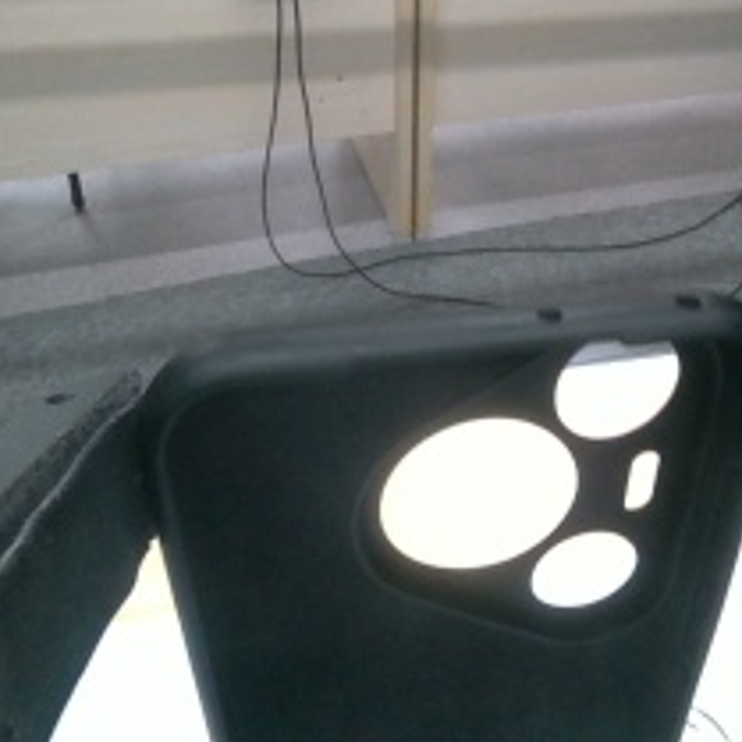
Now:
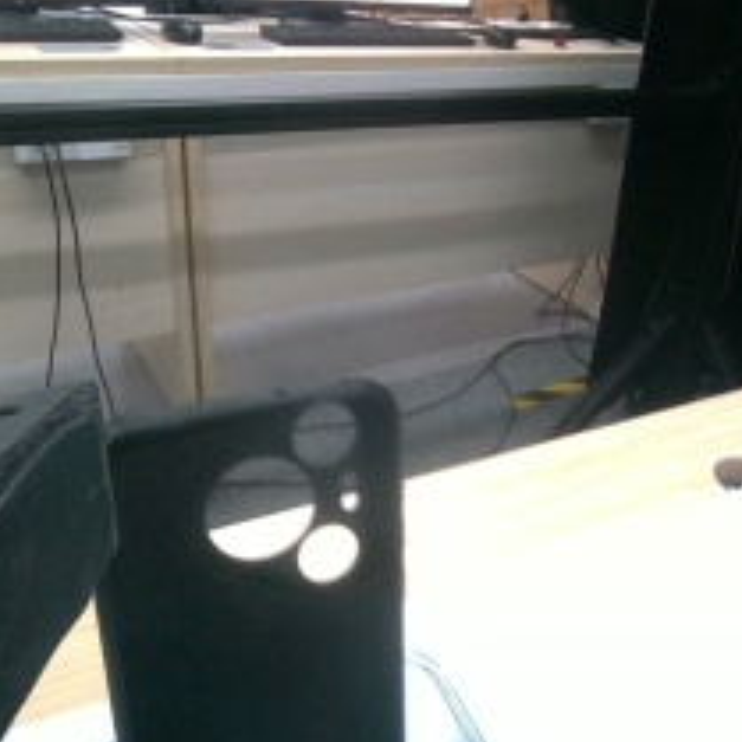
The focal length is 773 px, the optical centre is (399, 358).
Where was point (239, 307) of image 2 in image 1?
[464, 108]
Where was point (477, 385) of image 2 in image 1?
[720, 219]
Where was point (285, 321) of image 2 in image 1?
[511, 128]
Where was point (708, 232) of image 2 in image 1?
out of view
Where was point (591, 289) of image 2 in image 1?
out of view
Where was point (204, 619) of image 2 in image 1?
[372, 643]
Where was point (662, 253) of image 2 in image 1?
out of view
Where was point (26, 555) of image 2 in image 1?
on the gripper
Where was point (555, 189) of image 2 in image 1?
out of view
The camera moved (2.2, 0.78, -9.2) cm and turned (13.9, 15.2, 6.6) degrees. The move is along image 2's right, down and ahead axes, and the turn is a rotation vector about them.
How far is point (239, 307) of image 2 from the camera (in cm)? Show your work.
Match in image 1: (464, 108)
Lens distortion: small
Without the rotation = (464, 108) rotated by (-13.9, -15.2, -6.6) degrees = (241, 308)
Shift in x = 241 − 239 = 2 px, too small to triangulate
Depth ≈ 154.2 cm
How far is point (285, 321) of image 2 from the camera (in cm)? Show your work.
Match in image 1: (511, 128)
Lens distortion: small
Without the rotation = (511, 128) rotated by (-13.9, -15.2, -6.6) degrees = (288, 323)
Shift in x = 288 − 285 = 3 px, too small to triangulate
Depth ≈ 209.1 cm
